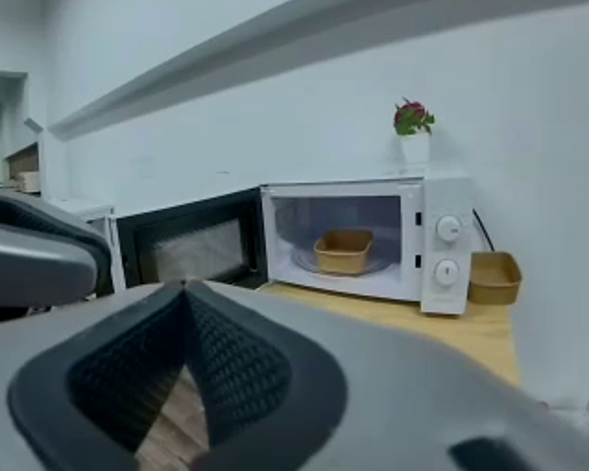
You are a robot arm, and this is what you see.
Question: does the camera sit more than 20 inches from the spot at x=403, y=296
Answer: yes

Question: What depth does the camera see the spot at x=168, y=161 at, in inches? A rough figure will do. Spell it out.
Answer: fifty-one inches

Question: Which object has the greater depth, the spot at x=407, y=139 or the spot at x=215, y=87?
Answer: the spot at x=215, y=87

